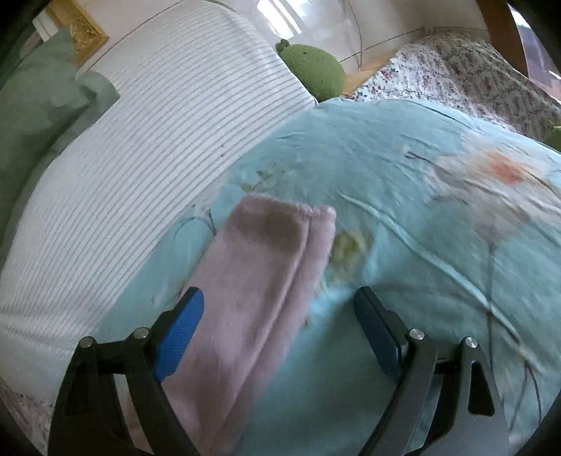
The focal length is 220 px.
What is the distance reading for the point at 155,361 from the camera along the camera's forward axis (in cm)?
5.6

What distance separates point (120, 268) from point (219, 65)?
0.324 metres

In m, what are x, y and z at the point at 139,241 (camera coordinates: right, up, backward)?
(-0.184, -0.013, -0.242)

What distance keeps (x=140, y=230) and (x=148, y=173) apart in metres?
0.077

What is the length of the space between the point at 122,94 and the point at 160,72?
2.53 inches

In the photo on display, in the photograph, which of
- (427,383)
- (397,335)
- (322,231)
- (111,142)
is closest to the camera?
(427,383)

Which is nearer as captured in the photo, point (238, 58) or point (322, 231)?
point (322, 231)

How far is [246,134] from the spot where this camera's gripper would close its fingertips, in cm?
22.2

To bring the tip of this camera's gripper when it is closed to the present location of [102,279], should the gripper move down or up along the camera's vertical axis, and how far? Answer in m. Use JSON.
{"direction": "down", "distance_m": 0.031}

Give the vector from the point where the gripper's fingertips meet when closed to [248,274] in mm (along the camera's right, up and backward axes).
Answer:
(-22, 8, -13)

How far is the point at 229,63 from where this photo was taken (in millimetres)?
243

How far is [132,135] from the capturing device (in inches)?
8.69

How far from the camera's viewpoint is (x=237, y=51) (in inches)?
9.48

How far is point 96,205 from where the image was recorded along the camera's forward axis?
0.215 meters

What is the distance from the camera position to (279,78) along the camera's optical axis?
0.873 feet

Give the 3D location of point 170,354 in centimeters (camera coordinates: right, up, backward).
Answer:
(-4.3, -4.8, -6.7)

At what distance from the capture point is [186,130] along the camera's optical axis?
24.9 cm

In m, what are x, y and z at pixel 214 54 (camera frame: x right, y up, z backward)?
(-0.098, 0.268, -0.233)

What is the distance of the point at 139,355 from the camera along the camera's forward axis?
5.5 centimetres

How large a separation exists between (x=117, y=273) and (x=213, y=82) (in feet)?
0.988

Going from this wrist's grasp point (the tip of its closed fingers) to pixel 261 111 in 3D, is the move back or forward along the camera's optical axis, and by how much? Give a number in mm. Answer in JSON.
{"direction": "forward", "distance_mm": 138}

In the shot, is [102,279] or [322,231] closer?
[322,231]

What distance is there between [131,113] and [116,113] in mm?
25

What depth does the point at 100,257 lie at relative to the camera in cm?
22.3

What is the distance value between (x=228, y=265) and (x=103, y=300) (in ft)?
0.811

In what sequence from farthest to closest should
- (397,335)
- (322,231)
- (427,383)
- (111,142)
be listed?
(111,142), (322,231), (397,335), (427,383)
